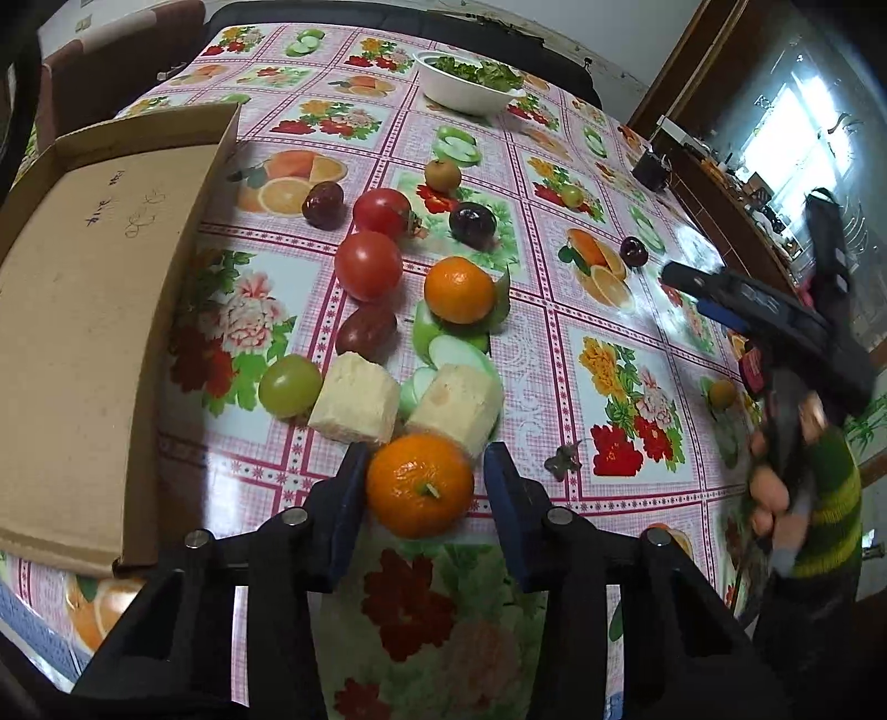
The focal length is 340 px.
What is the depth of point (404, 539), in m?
0.114
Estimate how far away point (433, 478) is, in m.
0.097
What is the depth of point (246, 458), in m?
0.112
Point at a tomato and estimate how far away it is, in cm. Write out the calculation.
Location: (367, 258)
Endpoints: (340, 284), (396, 245)
Size in the image = sqrt((396 - 340)^2 + (284 - 245)^2) = 68 px
Physical size ≈ 3.1 cm
Depth = focal length * physical size / size in the image = 340 * 3.1 / 68 = 15.5 cm
